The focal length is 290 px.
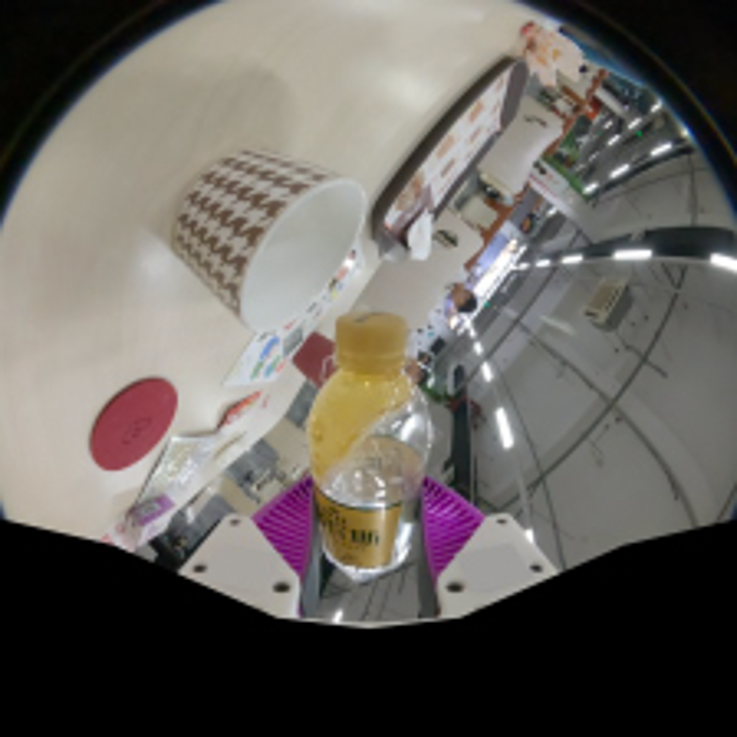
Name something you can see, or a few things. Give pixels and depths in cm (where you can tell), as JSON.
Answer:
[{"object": "cup", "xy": [271, 238]}, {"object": "bottle", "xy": [366, 429], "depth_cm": 9.3}]

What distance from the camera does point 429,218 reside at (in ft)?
1.49

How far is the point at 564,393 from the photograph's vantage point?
3.86 metres

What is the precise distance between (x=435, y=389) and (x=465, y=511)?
7.21m

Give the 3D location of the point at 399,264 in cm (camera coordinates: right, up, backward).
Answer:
(7.7, 26.7, -71.7)

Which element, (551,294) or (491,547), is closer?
(491,547)

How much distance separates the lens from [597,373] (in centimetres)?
326.2

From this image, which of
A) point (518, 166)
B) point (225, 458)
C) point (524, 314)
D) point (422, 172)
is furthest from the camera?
point (524, 314)

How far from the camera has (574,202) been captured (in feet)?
14.59

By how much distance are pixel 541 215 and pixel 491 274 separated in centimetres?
220.5

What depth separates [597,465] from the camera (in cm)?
249.0

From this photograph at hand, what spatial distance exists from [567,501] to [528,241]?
20.656 feet

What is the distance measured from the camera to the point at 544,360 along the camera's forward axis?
15.942ft

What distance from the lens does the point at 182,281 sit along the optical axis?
0.414ft

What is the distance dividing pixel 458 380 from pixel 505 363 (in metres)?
1.70

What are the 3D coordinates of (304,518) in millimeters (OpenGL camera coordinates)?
(-26, -59, -99)

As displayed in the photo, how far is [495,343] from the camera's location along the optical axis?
23.041 feet

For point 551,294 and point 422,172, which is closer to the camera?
point 422,172
